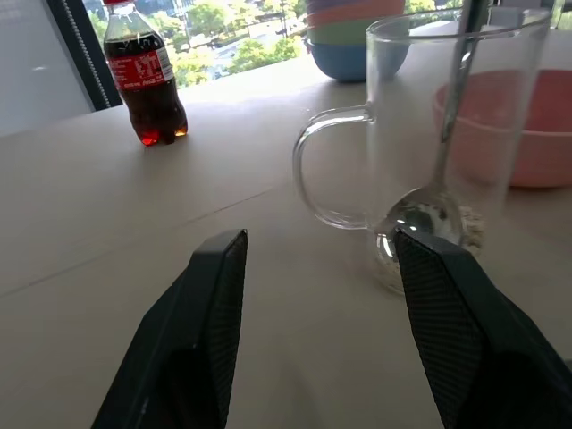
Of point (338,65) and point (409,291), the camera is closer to point (409,291).
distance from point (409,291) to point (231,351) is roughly 5 centimetres
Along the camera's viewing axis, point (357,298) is 17 centimetres out.
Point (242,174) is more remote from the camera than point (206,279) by 24 centimetres.
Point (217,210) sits 26 centimetres from the camera.
